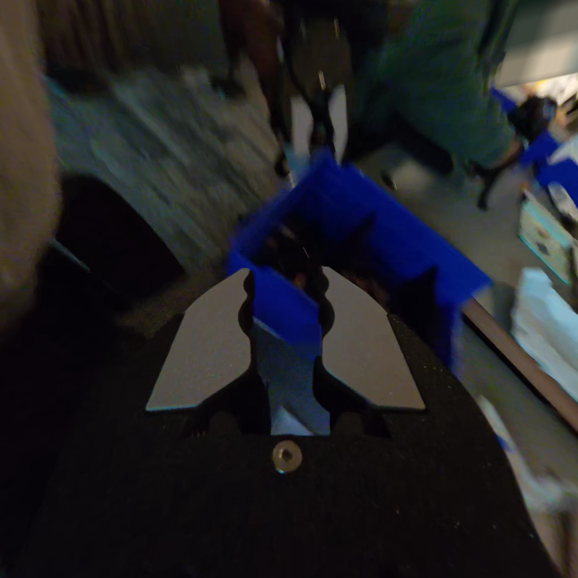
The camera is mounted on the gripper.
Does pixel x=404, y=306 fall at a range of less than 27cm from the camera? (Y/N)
N

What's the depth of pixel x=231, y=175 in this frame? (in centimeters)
Approximately 128.4cm

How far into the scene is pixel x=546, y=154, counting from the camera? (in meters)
Approximately 0.947m

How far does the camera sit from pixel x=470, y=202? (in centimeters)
Approximately 57.2cm

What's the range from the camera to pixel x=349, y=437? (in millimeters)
Approximately 53mm

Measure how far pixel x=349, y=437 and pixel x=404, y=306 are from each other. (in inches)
Approximately 12.8in

